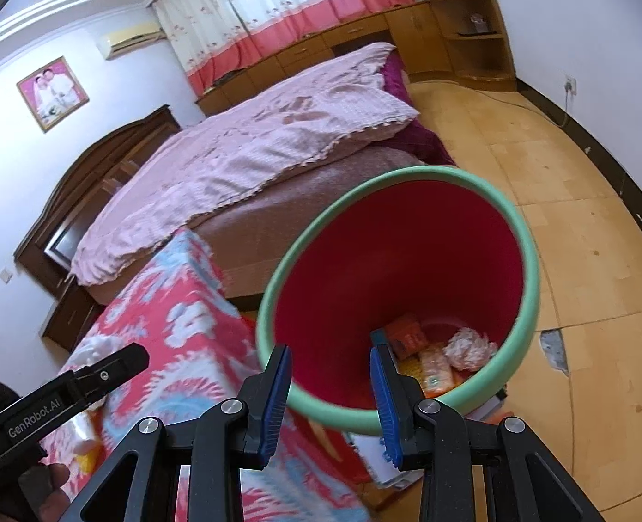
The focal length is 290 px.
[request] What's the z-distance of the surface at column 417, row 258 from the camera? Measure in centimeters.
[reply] About 34.2 cm from the camera.
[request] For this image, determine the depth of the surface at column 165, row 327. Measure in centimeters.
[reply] The depth is 28.0 cm.
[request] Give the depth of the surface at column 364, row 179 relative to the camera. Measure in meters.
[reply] Depth: 0.562 m.
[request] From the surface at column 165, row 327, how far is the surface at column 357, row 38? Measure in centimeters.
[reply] That's roughly 286.0 cm.
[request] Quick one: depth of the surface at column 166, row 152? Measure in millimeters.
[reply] Looks like 1922 mm.
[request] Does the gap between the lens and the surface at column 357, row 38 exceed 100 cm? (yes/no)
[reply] Yes
